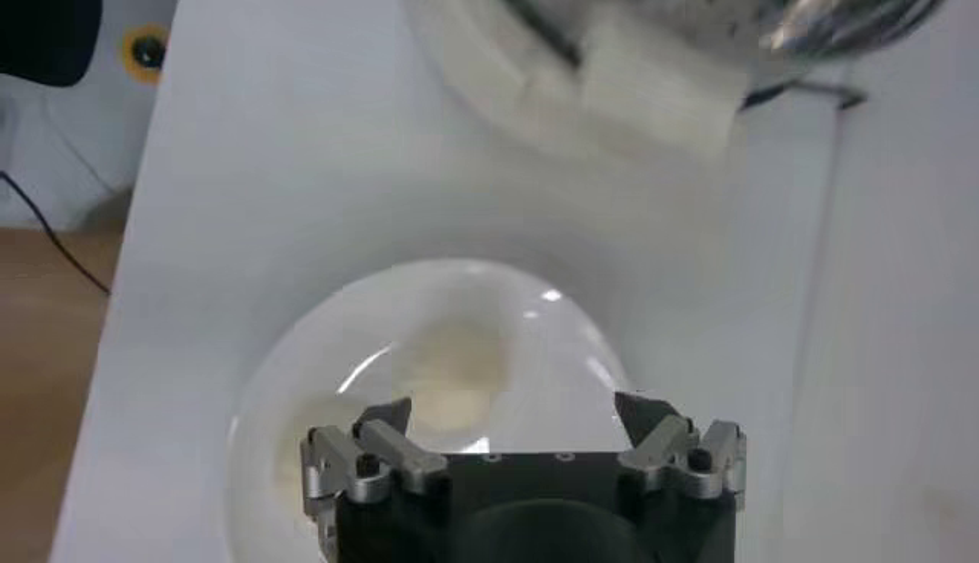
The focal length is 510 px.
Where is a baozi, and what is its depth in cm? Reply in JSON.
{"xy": [452, 375], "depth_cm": 39.2}
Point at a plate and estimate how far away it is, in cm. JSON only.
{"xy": [566, 358], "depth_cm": 40.9}
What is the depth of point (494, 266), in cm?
37.4
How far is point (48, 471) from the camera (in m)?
0.98
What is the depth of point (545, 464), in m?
0.16
